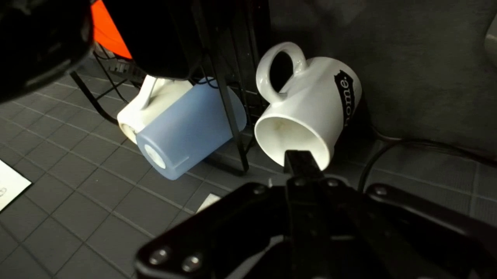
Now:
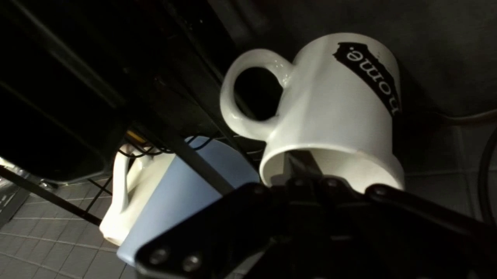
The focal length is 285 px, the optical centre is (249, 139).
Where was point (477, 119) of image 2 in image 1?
[393, 142]
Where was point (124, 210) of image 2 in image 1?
[143, 109]
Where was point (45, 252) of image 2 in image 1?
[30, 119]
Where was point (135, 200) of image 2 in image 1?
[153, 105]
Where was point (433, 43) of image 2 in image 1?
[388, 85]
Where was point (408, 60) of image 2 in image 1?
[371, 89]
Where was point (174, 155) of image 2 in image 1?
[193, 85]
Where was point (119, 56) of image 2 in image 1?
[216, 19]
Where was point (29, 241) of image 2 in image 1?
[12, 105]
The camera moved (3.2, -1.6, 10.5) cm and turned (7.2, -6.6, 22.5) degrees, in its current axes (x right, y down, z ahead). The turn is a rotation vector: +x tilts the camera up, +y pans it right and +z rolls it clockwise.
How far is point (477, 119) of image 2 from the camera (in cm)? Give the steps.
Match in image 1: (393, 142)
Lens distortion: small
Without the rotation = (393, 142) rotated by (-7.2, 6.6, -22.5) degrees = (432, 113)
Shift in x = 432 - 477 = -45 px
Pixels from centre = 432 - 249 = 183 px
Depth = (focal length * move right - pixels from centre * move ahead) / shift = (285 * 3.2 - 183 * 10.5) / (-45) = (912 - 1921.5) / (-45) = -1009.5 / (-45) = 22.4 cm
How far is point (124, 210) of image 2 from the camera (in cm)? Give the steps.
Match in image 1: (143, 109)
Lens distortion: small
Without the rotation = (143, 109) rotated by (-7.2, 6.6, -22.5) degrees = (182, 180)
Shift in x = 182 - 124 = 58 px
Pixels from centre = 182 - 249 = -67 px
Depth = (focal length * move right - pixels from centre * move ahead) / shift = (285 * 3.2 - (-67) * 10.5) / 58 = (912 - (-703.5)) / 58 = 1615.5 / 58 = 27.9 cm
